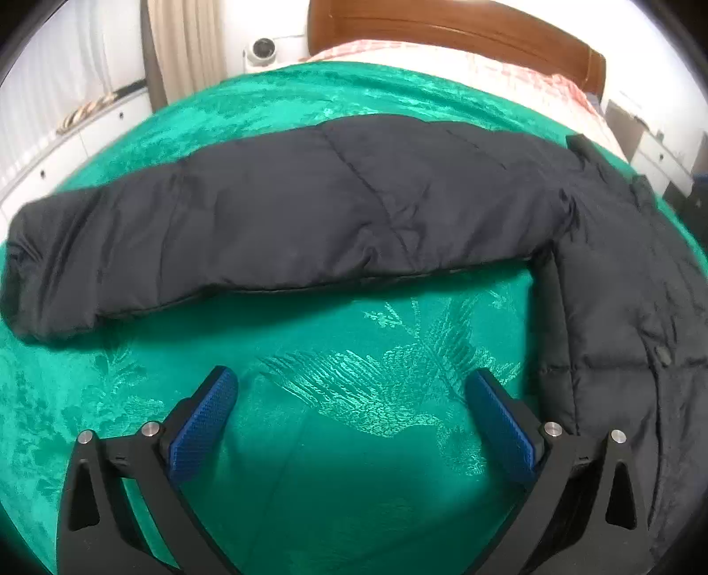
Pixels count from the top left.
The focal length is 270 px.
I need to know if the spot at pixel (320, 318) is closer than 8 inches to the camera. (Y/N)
Y.
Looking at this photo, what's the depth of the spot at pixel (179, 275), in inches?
~4.1 inches.
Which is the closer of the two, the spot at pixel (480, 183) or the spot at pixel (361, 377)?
The spot at pixel (361, 377).
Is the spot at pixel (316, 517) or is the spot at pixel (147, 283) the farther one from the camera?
The spot at pixel (147, 283).
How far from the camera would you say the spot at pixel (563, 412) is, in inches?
~3.3 inches.
